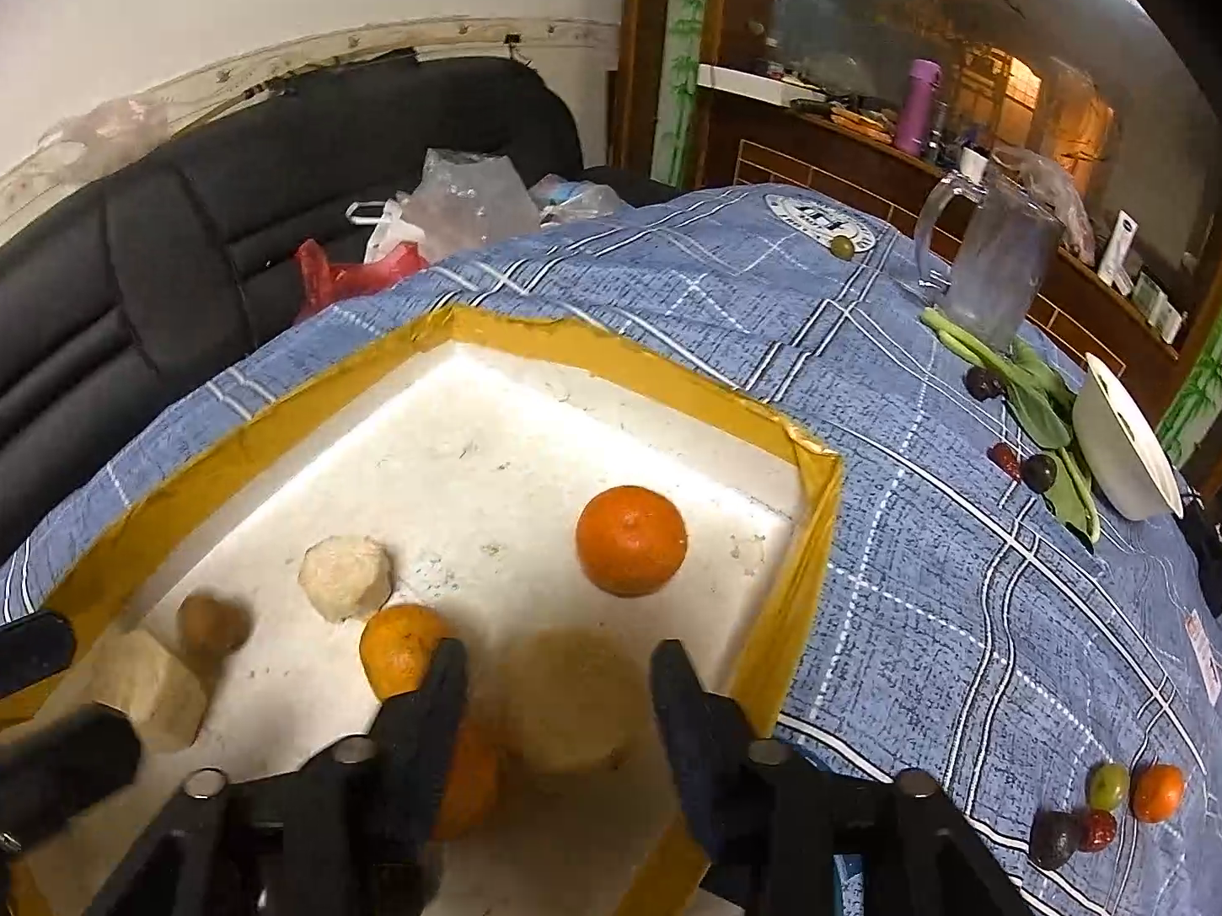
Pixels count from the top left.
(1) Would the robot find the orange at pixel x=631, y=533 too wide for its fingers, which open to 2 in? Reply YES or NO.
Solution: NO
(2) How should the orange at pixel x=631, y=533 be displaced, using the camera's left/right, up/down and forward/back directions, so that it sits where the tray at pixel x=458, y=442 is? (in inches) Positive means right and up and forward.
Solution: (-2.5, 1.4, 2.1)
